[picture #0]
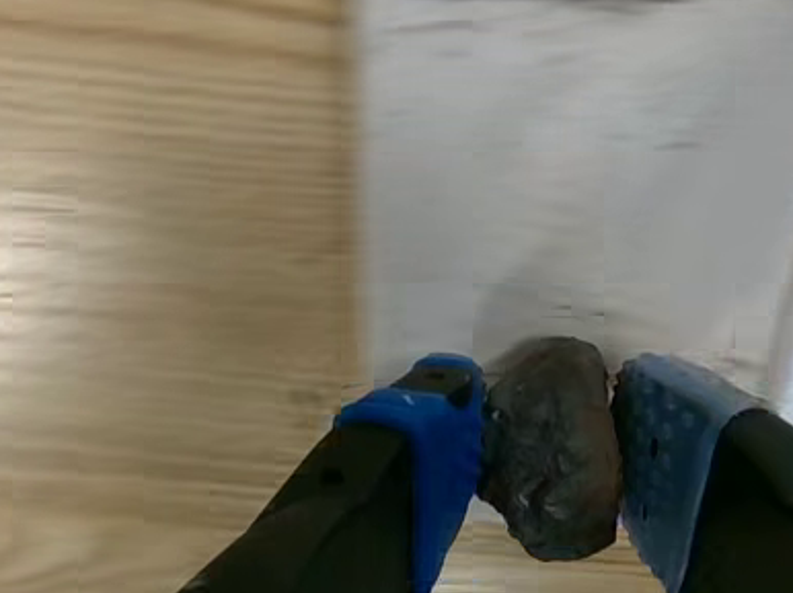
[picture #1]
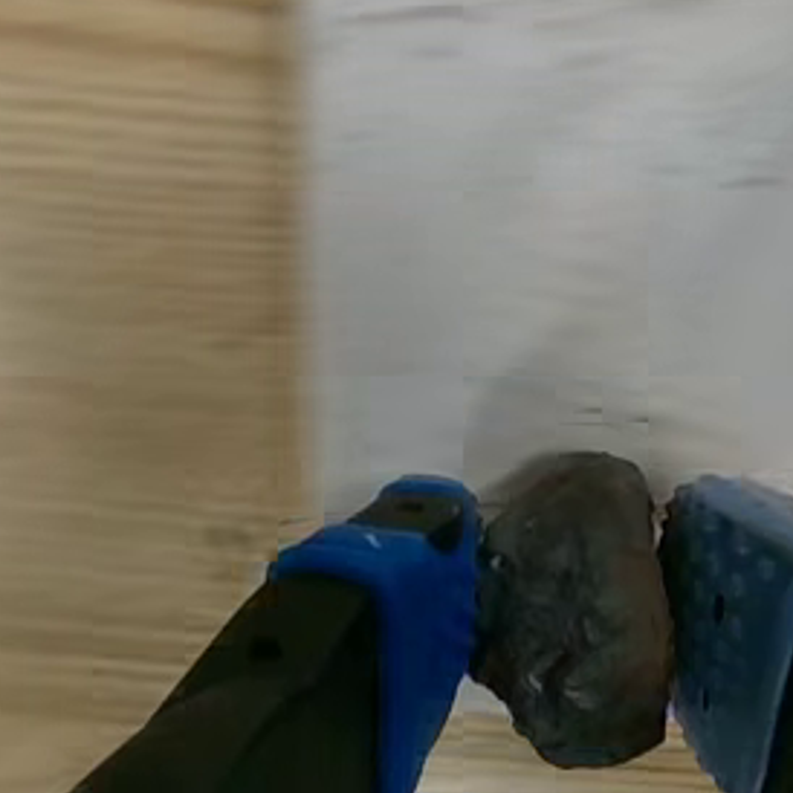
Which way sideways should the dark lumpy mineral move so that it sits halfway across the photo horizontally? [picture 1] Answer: Left
